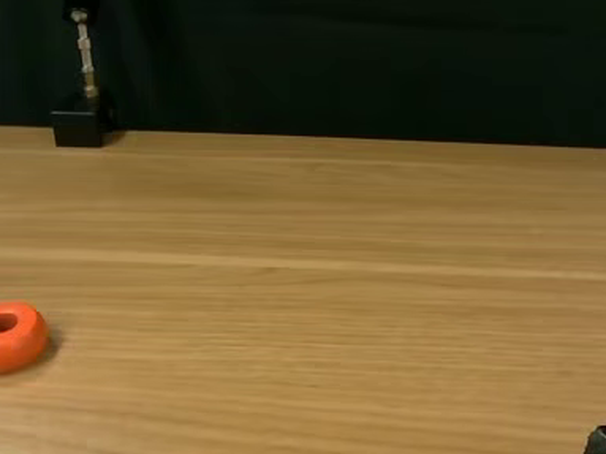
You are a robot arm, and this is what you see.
Query: Length of the straight line joining the point at (x=97, y=105) and the point at (x=464, y=350), in cm? Round it.
Result: 42
Query: Length of the straight line joining the point at (x=473, y=106) and the point at (x=293, y=49), in cm? Round it.
Result: 21
Query: Length of the straight line joining the point at (x=489, y=358) and the point at (x=519, y=155), in cm? Round it.
Result: 30
Query: Report the depth value at the point at (x=97, y=105). Answer in cm. Round it.
Result: 59
